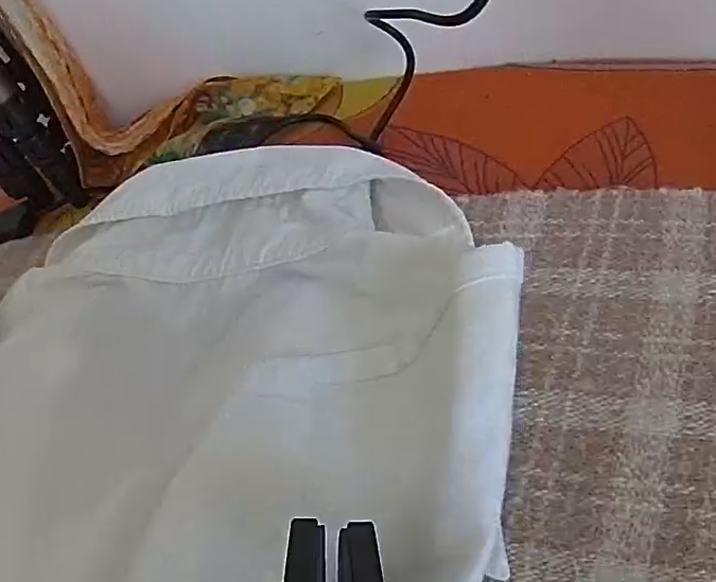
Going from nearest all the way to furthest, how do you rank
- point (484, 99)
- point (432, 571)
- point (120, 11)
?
point (432, 571) < point (484, 99) < point (120, 11)

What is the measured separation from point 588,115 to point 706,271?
8.4 cm

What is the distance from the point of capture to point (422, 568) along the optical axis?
120 mm

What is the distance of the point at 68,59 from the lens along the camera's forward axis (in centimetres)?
29.7

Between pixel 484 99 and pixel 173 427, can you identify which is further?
pixel 484 99

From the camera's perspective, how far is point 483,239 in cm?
18.8

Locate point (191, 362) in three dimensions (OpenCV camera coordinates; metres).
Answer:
(-0.048, 0.020, 0.184)

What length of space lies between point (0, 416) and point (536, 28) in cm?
24.8

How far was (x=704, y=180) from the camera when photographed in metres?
0.18

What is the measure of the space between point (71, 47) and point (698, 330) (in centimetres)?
31.3

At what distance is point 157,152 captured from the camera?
0.977 feet

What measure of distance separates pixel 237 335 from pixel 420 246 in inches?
2.25

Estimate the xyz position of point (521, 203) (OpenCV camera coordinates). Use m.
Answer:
(0.049, -0.027, 0.190)

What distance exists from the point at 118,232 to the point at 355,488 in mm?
152

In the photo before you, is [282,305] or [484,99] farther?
[484,99]

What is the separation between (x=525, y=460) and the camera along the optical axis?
0.14 m

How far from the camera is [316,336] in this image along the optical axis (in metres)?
0.17

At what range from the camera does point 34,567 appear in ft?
0.53

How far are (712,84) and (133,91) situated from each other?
0.910ft

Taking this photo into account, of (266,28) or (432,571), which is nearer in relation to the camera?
(432,571)

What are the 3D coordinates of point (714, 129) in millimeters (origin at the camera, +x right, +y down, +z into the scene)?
(118, -57, 189)

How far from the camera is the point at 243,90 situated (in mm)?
291

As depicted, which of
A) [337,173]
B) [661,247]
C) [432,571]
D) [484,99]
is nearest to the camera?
[432,571]
